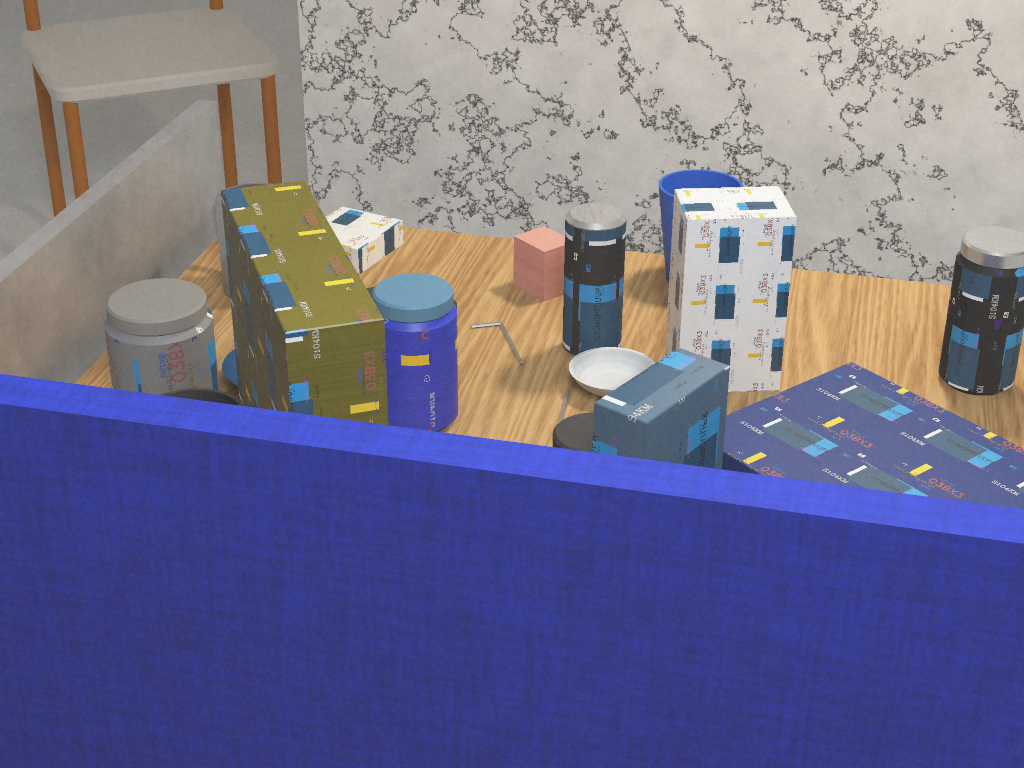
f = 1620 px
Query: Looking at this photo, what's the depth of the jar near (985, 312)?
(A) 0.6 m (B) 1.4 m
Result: (B)
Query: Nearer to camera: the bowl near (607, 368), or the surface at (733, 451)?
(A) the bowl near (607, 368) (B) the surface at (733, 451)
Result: (B)
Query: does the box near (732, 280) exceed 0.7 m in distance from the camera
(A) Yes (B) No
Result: (A)
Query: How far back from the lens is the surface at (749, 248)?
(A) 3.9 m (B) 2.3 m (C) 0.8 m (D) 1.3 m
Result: (D)
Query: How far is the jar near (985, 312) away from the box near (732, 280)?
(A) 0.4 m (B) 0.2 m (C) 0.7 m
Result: (B)
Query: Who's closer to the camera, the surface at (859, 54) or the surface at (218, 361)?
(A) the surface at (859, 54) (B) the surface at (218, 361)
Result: (B)
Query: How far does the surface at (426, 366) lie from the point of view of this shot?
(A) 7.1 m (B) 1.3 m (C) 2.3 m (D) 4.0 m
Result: (B)
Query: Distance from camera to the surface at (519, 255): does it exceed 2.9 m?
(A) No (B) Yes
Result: (A)
